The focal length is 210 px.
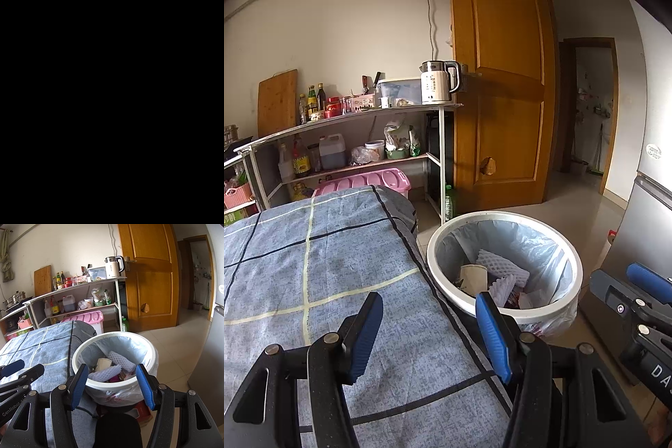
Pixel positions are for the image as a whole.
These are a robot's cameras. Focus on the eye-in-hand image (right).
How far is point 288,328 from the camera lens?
0.17 metres

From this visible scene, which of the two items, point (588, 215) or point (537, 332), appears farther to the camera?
point (588, 215)

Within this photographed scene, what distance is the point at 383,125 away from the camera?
1281 mm

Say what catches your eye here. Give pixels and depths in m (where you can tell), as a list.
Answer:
- wooden door [502,103]: 1.138 m
- white trash bin [577,261]: 0.282 m
- kettle [437,83]: 0.844 m
- metal shelf [442,149]: 1.055 m
- pink bin [367,180]
- grey fridge [667,224]

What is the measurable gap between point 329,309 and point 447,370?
0.15 metres

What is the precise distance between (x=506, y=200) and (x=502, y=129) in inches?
20.46

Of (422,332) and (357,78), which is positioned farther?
(357,78)

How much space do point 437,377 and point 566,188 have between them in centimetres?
235.6

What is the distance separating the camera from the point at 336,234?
0.34 m

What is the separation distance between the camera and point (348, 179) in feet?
3.82

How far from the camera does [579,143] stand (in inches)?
101.15

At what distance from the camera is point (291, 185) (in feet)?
3.73

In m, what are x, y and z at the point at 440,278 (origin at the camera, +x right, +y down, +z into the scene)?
(-0.009, 0.068, 0.255)

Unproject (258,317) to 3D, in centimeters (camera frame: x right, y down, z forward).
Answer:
(-24.8, 11.8, 17.4)

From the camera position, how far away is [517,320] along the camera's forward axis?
8.08 inches

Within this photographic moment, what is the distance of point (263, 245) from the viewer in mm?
301

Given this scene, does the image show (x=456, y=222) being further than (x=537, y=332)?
Yes

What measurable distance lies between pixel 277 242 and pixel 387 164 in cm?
110.9
